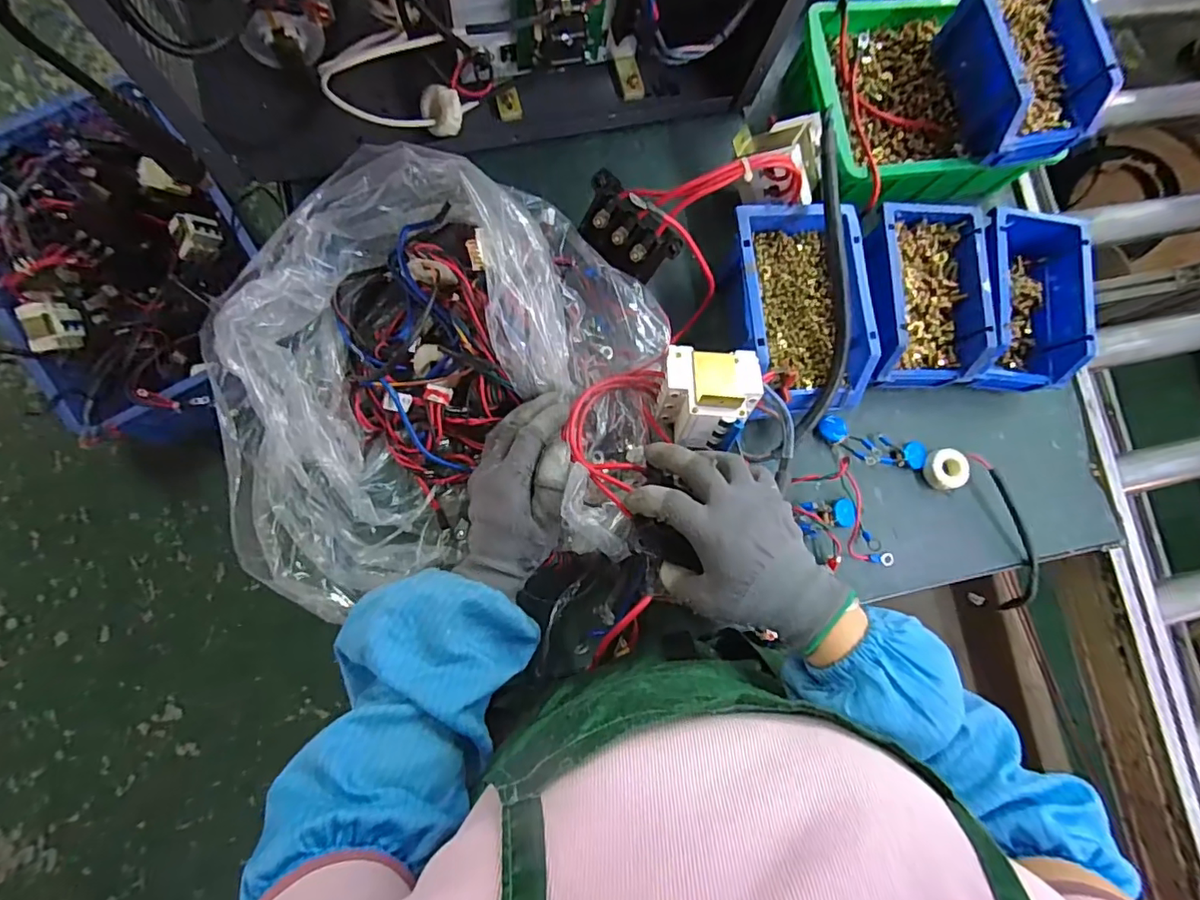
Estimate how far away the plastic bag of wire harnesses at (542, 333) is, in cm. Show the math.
Edge pixels: (235, 550), (573, 224)
Actual span: about 38.3 cm
Span in pixels = sqrt((573 - 235)^2 + (550 - 224)^2) = 470 px
Focal length: about 550 px
Distance = focal length * actual span / span in pixels = 550 * 38.3 / 470 = 44.8 cm
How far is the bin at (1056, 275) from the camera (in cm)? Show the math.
Edge pixels: (1042, 213), (1024, 391)
Actual span: about 17.8 cm
Span in pixels = sqrt((1042 - 1024)^2 + (391 - 213)^2) = 179 px
Distance = focal length * actual span / span in pixels = 550 * 17.8 / 179 = 54.7 cm
